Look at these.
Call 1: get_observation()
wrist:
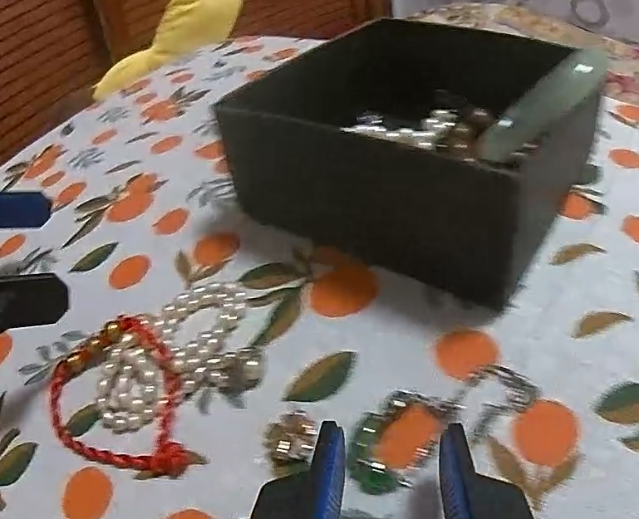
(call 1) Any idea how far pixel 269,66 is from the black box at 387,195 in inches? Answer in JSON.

{"answer_in": 10.7}

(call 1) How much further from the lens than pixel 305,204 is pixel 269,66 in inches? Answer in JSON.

{"answer_in": 7.7}

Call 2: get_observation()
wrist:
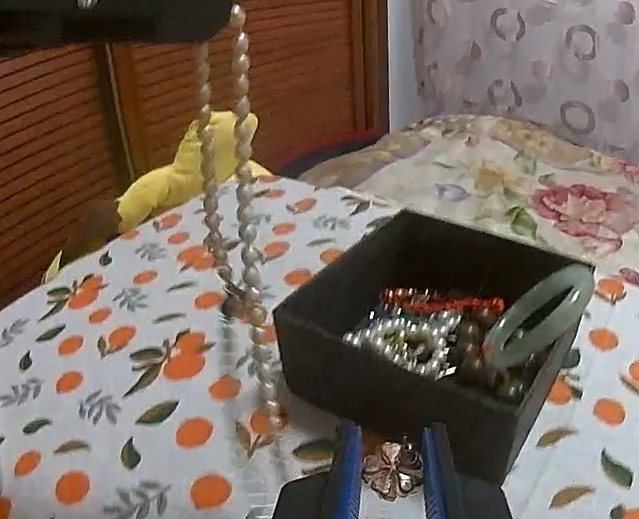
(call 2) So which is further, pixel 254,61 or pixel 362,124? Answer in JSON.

{"answer": "pixel 362,124"}

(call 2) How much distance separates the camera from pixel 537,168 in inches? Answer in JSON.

{"answer_in": 48.5}

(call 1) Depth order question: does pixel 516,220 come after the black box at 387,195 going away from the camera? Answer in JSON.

{"answer": false}

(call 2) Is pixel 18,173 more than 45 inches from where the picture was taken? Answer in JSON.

{"answer": false}

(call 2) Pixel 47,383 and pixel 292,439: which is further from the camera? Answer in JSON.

{"answer": "pixel 47,383"}

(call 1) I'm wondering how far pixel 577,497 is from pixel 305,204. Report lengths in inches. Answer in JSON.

{"answer_in": 5.6}

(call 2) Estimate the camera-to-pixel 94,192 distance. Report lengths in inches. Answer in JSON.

{"answer_in": 35.7}

